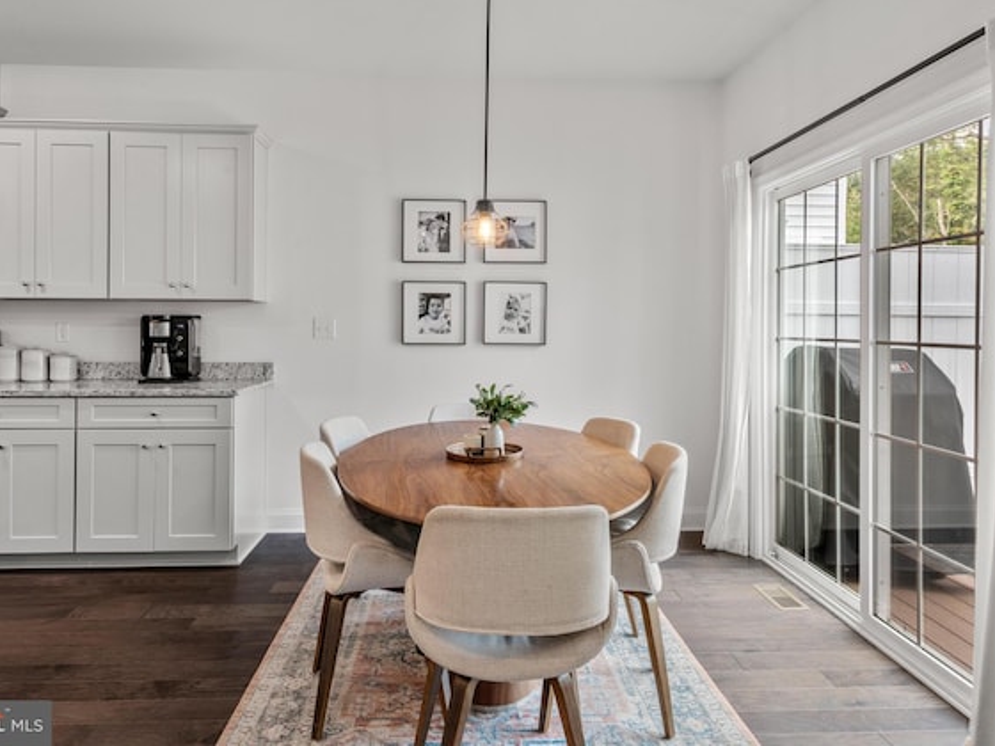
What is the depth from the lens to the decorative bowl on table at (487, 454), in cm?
238.1
